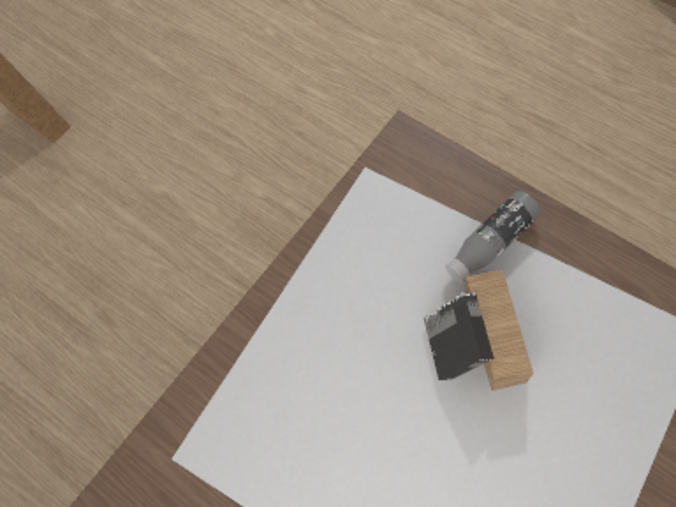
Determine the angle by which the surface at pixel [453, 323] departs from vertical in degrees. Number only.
36
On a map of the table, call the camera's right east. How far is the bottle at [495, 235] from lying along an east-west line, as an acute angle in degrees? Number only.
42
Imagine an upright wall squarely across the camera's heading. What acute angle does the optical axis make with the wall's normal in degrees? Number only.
66
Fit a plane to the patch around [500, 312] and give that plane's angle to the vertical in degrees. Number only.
90
